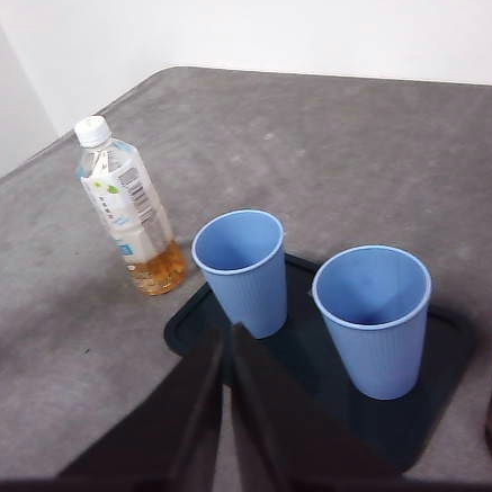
1. What's the fingertip-to-target distance if the target is the bottle located at (114, 176) in cm? No need to be exact. Number only.
37
2. Is the blue cup located at (370, 289) on the left or right of the gripper as seen in the photo?
right
3. Tell me whether the dark tray located at (396, 427) is left or right of the end effector.
right
